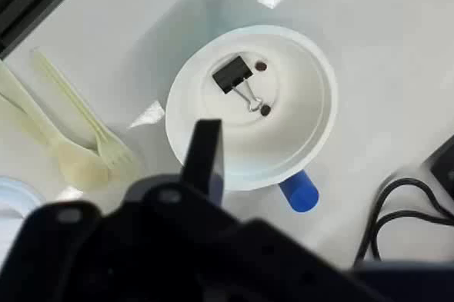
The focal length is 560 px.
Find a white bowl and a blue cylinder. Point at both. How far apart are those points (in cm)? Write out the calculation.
White bowl: at (298, 127), depth ~ 53.7 cm
Blue cylinder: at (298, 191), depth ~ 52.2 cm
Difference in the image plane ~ 5.8 cm
Depth difference = 53.7 - 52.2 = 1.5 cm
Total distance = sqrt(difference in the image plane**2 + depth difference**2) = sqrt(5.8**2 + 1.5**2) = 6.0 cm
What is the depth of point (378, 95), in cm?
58.6
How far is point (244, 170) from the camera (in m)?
0.519
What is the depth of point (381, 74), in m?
0.578
